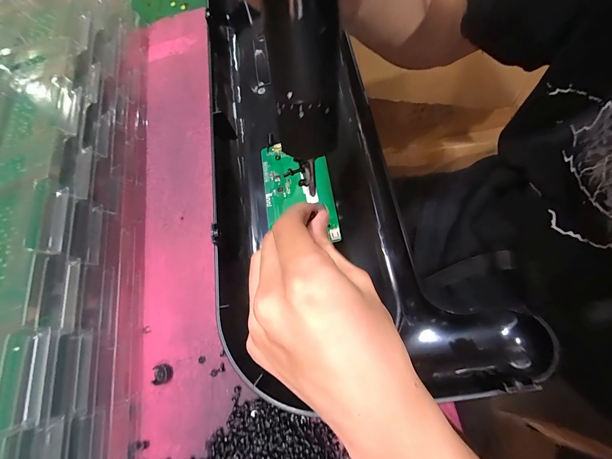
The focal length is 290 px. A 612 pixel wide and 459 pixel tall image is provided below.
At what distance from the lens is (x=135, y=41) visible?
0.371 metres

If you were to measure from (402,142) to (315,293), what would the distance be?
0.823 metres

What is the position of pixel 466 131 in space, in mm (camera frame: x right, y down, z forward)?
(473, -289, 856)

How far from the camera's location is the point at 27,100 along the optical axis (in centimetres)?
27.0

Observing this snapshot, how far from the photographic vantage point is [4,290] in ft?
0.648

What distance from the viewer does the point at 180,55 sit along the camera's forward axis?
0.363 metres

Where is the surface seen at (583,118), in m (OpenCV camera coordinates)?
(0.262, -0.105, 0.275)

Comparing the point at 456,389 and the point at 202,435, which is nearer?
the point at 456,389

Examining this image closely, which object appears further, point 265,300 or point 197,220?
point 197,220

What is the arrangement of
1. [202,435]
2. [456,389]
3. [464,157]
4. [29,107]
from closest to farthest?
1. [456,389]
2. [202,435]
3. [29,107]
4. [464,157]

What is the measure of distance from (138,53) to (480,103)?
0.563 meters

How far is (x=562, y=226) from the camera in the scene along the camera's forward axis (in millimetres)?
310

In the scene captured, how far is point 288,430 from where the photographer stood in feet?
0.645

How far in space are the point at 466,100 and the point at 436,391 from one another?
539mm

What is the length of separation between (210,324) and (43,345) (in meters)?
0.103

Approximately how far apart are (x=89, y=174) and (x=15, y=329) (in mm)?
135

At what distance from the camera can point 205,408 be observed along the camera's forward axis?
219 millimetres

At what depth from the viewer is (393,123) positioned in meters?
0.798

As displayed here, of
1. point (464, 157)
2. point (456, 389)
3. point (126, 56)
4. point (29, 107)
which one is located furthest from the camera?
point (464, 157)

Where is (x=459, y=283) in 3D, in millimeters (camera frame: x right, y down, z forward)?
(202, 71, 382)

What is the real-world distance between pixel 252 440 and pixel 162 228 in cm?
19.4

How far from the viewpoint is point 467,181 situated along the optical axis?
40.8 cm

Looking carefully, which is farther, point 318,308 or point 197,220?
point 197,220
